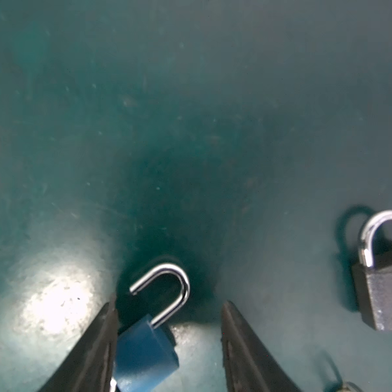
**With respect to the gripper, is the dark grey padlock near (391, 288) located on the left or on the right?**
Pretty sure it's right.

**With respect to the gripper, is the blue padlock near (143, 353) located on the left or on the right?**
Pretty sure it's left.

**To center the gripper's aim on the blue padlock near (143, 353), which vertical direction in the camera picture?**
Shift down.

